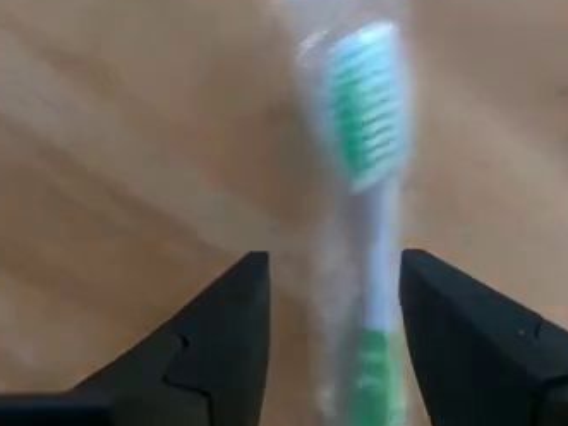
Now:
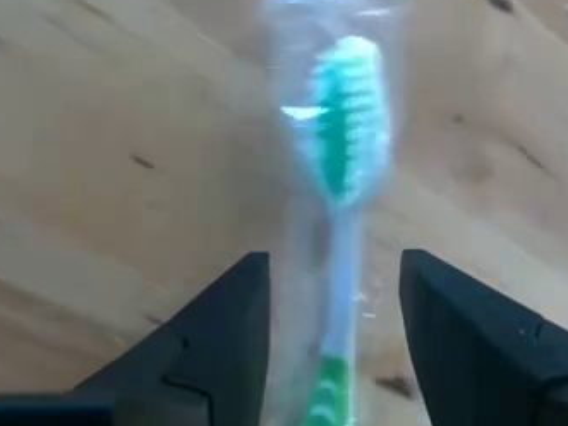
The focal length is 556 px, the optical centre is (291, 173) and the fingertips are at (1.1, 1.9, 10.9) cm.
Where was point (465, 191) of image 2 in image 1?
out of view
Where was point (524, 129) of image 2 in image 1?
out of view
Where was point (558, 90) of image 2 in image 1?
out of view
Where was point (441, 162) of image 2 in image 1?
[549, 133]
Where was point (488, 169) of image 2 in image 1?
out of view
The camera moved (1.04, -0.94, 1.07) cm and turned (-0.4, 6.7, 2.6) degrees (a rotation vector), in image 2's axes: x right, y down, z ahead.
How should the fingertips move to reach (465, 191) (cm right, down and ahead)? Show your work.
In image 1: out of view, so can't triangulate
Depth ≈ 11.2 cm
Right of the camera = (x − centre x) × depth / focal length = (465 − 291) × 11.2 / 556 = 3.5 cm
Down from the camera = (y − centre y) × depth / focal length = (191 − 173) × 11.2 / 556 = 0.4 cm
From the fingertips = (right, down, depth) − fingertips = (3.5, 0.4, 11.2) − (1.1, 1.9, 10.9) = (2.4, -1.5, 0.3) cm
Between the fingers? maybe
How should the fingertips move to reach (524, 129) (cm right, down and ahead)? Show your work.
In image 1: out of view, so can't triangulate
Depth ≈ 11.3 cm
Right of the camera = (x − centre x) × depth / focal length = (524 − 291) × 11.3 / 556 = 4.7 cm
Down from the camera = (y − centre y) × depth / focal length = (129 − 173) × 11.3 / 556 = -0.9 cm
From the fingertips = (right, down, depth) − fingertips = (4.7, -0.9, 11.3) − (1.1, 1.9, 10.9) = (3.6, -2.8, 0.4) cm
Between the fingers? no
